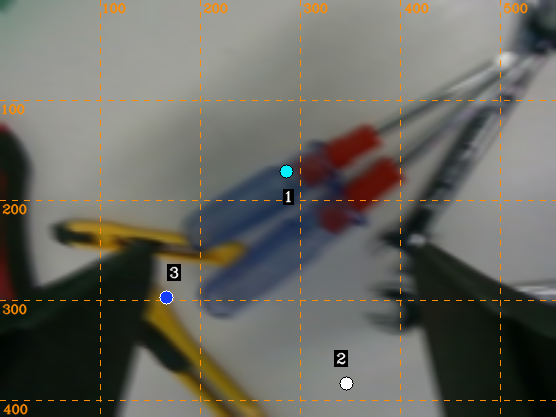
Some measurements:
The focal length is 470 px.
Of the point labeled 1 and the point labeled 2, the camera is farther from the point labeled 2.
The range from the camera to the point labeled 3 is 26.1 cm.
